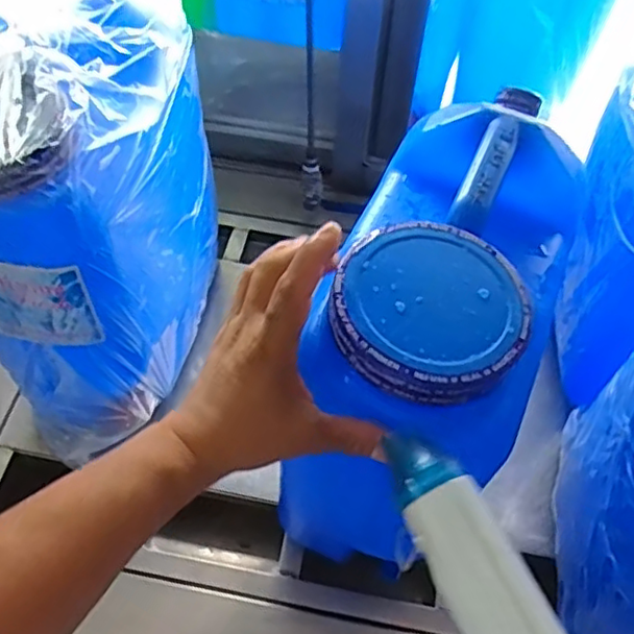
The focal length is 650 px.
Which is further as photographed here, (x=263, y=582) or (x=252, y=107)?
(x=252, y=107)

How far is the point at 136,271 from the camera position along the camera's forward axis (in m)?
0.578

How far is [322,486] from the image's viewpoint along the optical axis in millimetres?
676

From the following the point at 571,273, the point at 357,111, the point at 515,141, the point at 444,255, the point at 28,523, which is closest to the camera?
the point at 28,523

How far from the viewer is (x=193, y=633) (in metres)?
0.845

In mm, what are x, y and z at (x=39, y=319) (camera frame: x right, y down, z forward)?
(-237, 2, 558)

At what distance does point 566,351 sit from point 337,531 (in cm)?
35.2

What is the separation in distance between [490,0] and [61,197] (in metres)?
0.656

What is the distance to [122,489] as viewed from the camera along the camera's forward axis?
1.150 feet

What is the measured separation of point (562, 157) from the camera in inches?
19.66

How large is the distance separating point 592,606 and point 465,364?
0.340 m

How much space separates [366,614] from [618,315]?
408mm

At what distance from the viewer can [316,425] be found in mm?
381

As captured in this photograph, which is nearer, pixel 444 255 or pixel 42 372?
pixel 444 255

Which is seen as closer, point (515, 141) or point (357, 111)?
point (515, 141)

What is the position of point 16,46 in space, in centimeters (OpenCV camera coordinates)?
(-22.6, -20.3, 49.1)

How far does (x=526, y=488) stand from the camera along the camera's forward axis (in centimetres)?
75.3

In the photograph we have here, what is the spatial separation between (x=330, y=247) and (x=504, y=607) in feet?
0.659

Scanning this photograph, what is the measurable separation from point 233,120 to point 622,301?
1.928ft

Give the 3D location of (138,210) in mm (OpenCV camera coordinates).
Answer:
(-152, -91, 556)

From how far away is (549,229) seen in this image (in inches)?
20.78

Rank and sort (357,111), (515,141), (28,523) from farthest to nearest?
(357,111) → (515,141) → (28,523)

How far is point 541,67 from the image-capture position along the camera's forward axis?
884 millimetres
